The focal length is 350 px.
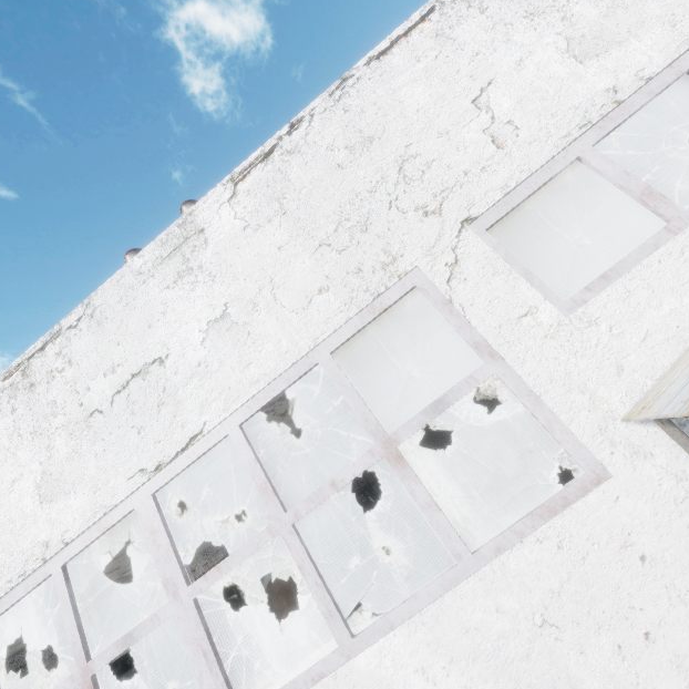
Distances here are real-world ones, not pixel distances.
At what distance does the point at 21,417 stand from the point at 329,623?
4.83 metres

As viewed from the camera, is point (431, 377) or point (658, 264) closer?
point (658, 264)

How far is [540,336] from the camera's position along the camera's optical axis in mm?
3215

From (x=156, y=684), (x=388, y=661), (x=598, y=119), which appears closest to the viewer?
(x=388, y=661)

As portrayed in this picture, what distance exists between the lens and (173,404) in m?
4.19

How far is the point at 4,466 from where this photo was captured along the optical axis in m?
4.73

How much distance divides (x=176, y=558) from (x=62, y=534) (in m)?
1.62

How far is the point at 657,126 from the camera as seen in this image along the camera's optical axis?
5.85 metres

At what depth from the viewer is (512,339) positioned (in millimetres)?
3277

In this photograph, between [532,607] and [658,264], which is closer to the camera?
[532,607]

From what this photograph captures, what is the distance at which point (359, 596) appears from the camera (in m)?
9.04

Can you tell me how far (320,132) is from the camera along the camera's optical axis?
4526 mm

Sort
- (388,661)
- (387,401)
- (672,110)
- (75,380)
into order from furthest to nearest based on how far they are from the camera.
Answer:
(387,401) → (672,110) → (75,380) → (388,661)

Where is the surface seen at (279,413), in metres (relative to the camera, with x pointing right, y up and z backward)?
(-1.93, -2.06, -10.57)

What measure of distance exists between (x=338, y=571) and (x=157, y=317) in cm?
818

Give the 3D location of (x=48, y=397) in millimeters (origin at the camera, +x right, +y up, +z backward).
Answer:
(-4005, -709, -4805)

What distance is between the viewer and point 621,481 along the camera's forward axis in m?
2.80

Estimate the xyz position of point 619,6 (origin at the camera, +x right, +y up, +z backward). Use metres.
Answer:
(2.93, 3.61, -3.75)

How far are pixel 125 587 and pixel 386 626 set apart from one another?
2064cm

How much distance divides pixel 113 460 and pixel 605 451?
5.09m

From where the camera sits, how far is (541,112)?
12.2 feet

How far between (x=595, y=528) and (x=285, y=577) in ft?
30.1
